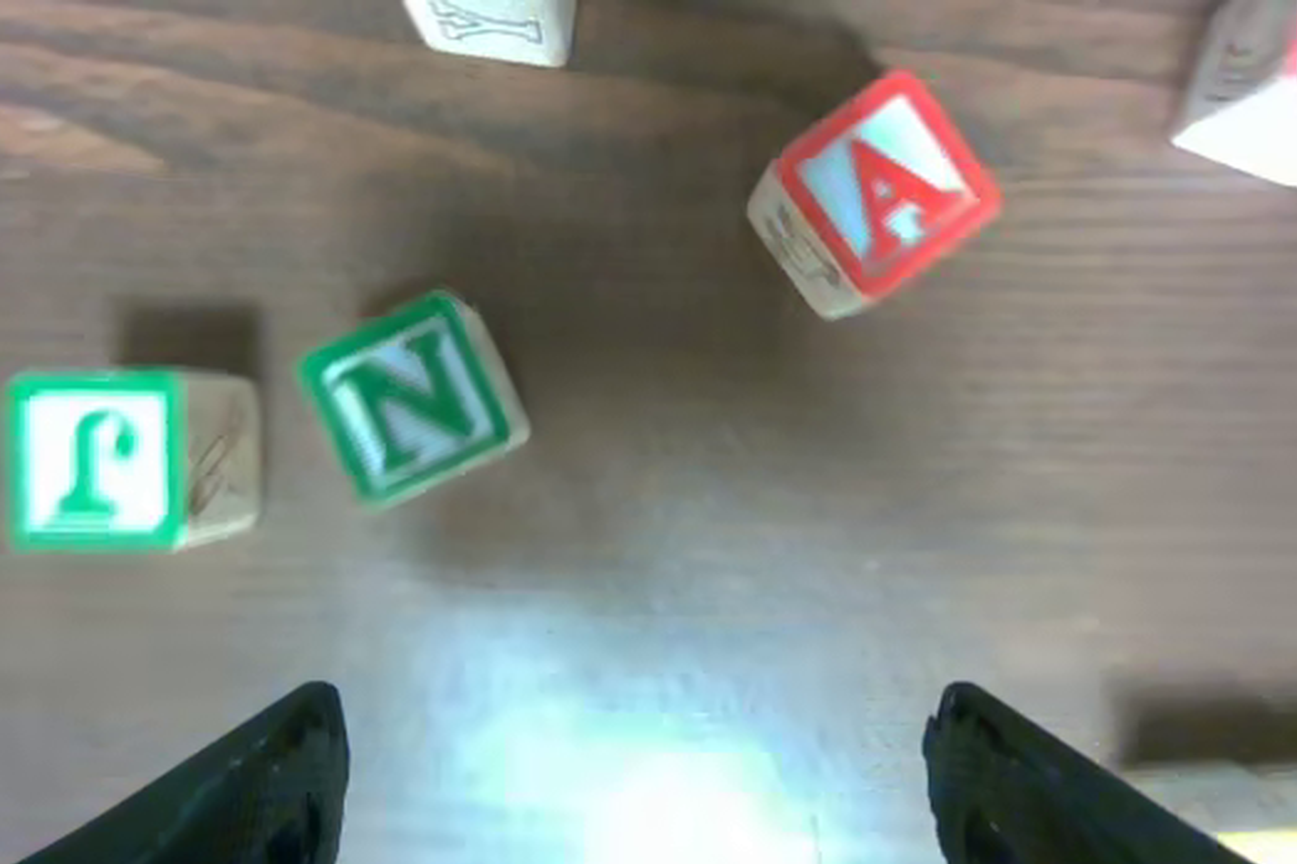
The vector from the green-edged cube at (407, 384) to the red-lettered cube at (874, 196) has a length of 8.6 cm.
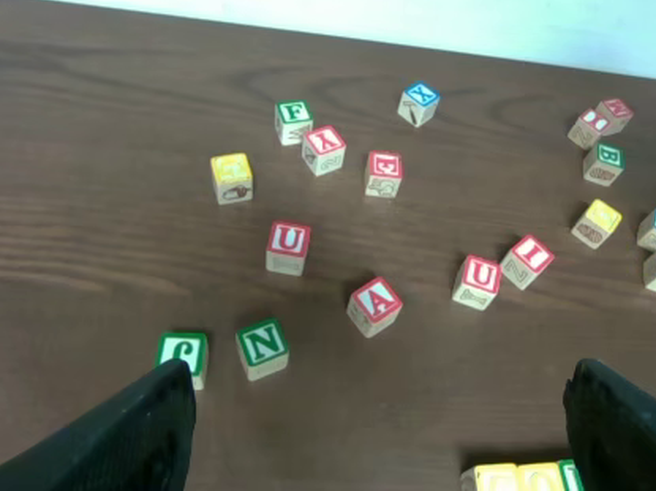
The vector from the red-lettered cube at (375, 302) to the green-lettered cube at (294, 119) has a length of 20.0 cm.
